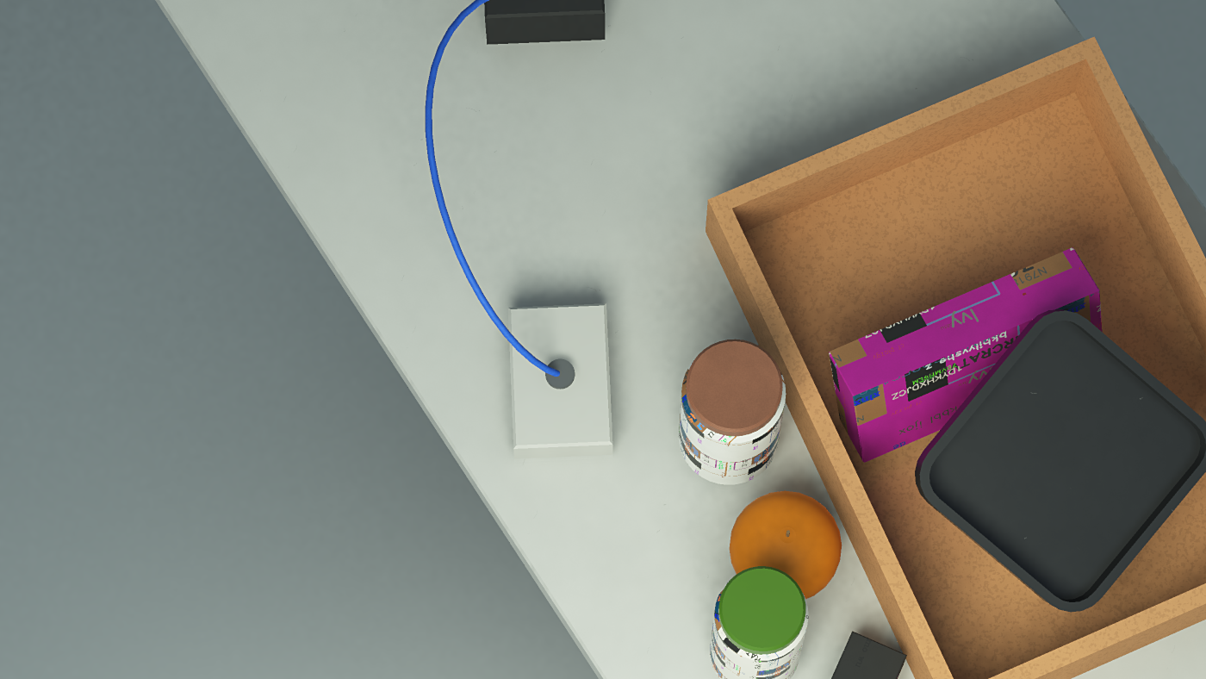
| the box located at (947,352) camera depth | 2.8 meters |
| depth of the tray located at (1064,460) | 2.8 meters |
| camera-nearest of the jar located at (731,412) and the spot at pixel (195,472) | the jar located at (731,412) |
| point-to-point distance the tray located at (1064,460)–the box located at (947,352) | 0.1 meters |
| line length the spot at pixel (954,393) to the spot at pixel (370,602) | 0.9 meters |
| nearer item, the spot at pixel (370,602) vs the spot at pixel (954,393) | the spot at pixel (954,393) |
